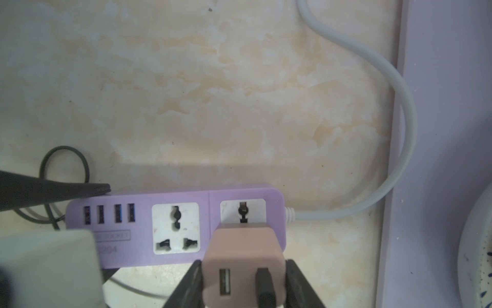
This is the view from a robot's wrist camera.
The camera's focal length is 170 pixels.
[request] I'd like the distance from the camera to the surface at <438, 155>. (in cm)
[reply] about 15.6 cm
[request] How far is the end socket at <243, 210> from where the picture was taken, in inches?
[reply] about 4.7 in
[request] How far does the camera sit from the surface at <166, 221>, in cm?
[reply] about 11.9 cm
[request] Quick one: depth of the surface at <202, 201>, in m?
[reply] about 0.120 m
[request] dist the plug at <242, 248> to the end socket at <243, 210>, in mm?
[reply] about 36 mm
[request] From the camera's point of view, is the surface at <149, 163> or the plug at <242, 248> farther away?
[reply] the surface at <149, 163>
